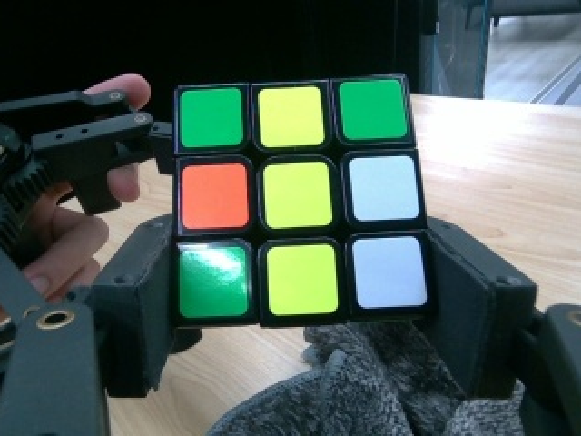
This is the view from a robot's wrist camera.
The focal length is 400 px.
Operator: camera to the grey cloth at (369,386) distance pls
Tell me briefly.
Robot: The range from the camera to the grey cloth at (369,386) is 15.9cm.
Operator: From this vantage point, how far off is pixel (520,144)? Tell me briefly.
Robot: The distance from the camera to pixel (520,144) is 38.8cm.
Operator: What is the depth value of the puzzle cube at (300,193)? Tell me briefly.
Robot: The camera is separated from the puzzle cube at (300,193) by 9.4cm.
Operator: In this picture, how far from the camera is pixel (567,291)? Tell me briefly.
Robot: In this image, the depth of pixel (567,291) is roughly 24.0cm.
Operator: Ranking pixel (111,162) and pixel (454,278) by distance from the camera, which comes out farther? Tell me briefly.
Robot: Of pixel (111,162) and pixel (454,278), the one sitting further away is pixel (111,162).
